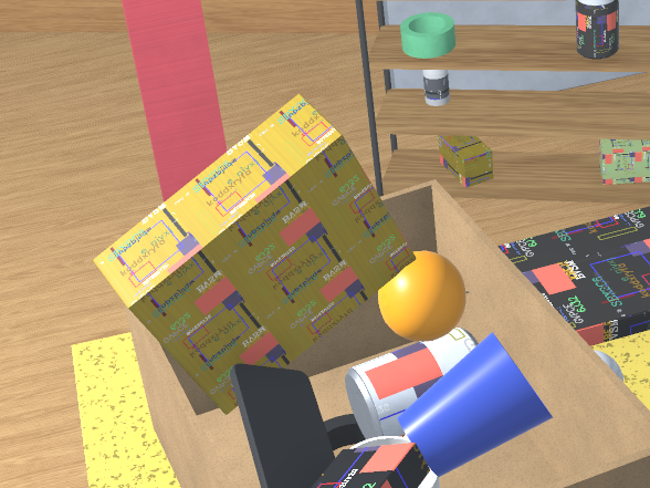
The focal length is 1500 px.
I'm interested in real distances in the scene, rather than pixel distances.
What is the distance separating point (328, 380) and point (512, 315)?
0.22 meters

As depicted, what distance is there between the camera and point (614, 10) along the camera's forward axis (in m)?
2.88

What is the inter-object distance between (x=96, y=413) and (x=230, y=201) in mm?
369

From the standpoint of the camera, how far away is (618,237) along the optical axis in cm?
150.0

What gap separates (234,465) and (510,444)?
242 millimetres

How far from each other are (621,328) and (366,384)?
29.4 cm

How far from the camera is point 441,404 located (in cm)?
111.3

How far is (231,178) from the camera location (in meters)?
1.13

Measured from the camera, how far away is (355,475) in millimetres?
1096

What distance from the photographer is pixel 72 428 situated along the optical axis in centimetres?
269.7

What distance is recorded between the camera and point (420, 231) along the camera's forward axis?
4.490ft

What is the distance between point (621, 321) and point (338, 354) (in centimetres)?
26.6

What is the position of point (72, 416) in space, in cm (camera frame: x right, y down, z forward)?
(-46.2, 31.5, 272.5)

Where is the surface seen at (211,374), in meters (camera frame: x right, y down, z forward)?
(-0.090, 0.104, 1.192)

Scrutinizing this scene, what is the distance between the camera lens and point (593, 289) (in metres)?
1.44

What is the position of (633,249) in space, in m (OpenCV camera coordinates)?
(0.305, 0.005, 1.480)

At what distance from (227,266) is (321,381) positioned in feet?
0.98

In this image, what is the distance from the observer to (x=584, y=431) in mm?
1179
